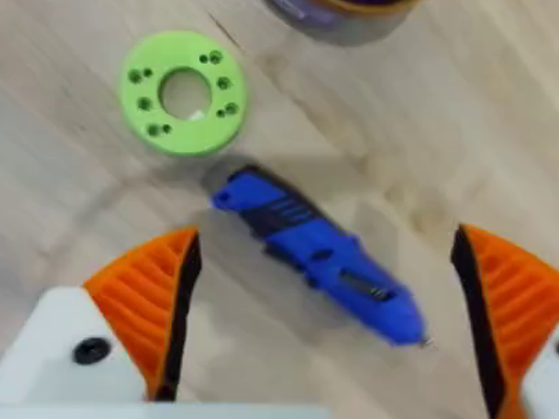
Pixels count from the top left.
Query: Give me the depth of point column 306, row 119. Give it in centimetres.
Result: I'd say 41.0 cm.
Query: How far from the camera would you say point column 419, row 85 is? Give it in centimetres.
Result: Somewhere near 42.8 cm.
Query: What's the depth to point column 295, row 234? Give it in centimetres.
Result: 37.8 cm or so.
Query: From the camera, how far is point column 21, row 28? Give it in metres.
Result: Approximately 0.365 m.
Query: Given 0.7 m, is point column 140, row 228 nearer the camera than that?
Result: yes
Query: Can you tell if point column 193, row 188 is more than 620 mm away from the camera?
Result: no
